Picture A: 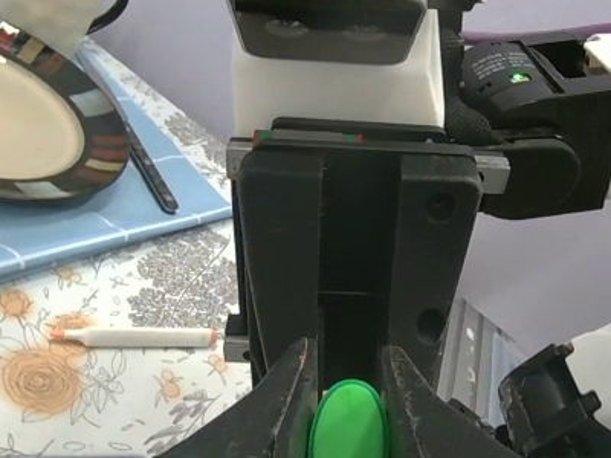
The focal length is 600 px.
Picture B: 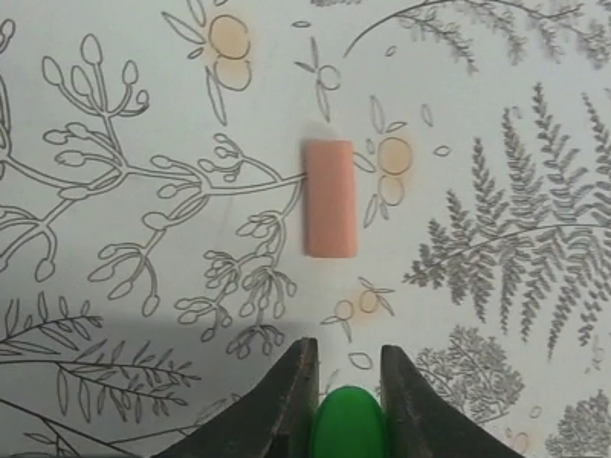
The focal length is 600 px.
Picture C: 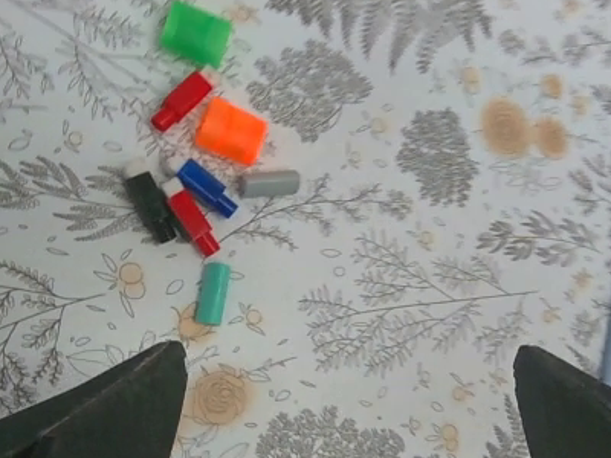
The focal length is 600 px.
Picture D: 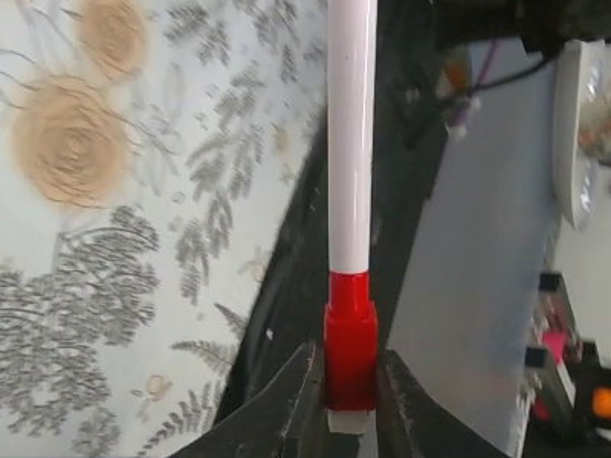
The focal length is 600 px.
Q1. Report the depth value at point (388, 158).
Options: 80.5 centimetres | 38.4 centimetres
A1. 38.4 centimetres

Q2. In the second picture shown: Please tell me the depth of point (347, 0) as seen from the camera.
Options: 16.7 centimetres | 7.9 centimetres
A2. 16.7 centimetres

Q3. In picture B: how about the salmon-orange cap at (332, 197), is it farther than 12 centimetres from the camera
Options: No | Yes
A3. Yes

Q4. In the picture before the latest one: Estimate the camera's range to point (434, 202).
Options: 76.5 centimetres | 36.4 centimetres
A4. 36.4 centimetres

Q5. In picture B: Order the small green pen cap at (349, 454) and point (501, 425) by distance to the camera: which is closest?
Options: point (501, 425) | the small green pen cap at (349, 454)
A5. the small green pen cap at (349, 454)

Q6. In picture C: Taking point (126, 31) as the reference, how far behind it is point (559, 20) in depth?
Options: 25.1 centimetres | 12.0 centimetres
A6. 12.0 centimetres

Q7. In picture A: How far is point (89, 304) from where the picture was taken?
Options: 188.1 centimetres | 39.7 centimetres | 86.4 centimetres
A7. 39.7 centimetres

